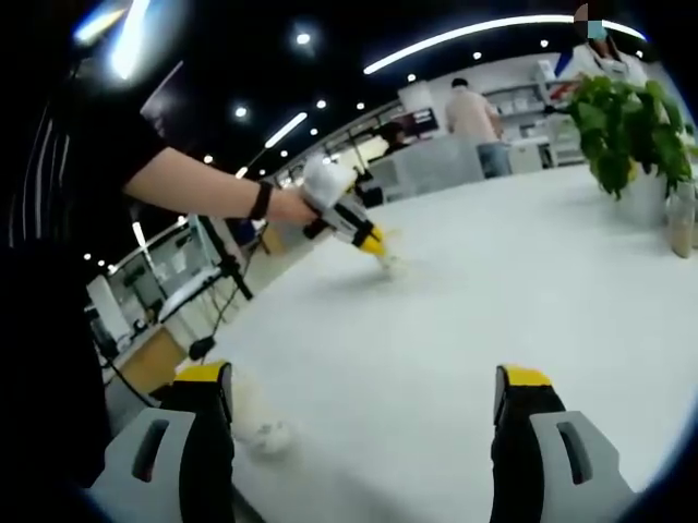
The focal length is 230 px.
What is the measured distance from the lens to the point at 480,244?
424 mm

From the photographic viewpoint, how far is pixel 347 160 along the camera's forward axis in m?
5.306

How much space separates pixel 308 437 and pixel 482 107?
2688 millimetres

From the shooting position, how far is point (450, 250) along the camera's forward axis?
0.461 metres

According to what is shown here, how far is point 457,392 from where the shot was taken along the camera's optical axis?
0.186 m

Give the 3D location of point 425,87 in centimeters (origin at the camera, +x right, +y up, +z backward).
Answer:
(137.7, 376.6, -370.2)

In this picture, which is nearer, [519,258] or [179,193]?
[179,193]

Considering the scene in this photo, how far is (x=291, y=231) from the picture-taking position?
4987 millimetres

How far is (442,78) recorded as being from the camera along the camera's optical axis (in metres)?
3.441

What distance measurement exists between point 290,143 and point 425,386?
628.5 centimetres

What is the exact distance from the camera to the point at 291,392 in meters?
0.274

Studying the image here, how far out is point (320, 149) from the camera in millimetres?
5289

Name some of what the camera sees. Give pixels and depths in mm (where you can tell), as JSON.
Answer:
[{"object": "small pale cup", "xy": [393, 264], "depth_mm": 440}, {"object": "small container", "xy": [681, 223]}, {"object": "potted green plant", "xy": [630, 131]}]

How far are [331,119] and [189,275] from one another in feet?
17.336

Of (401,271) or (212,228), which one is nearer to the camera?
(401,271)

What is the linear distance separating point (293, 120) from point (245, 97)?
134.9cm

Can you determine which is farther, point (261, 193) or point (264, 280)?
point (264, 280)

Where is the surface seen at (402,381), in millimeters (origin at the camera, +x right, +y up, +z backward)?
(46, -129, -229)
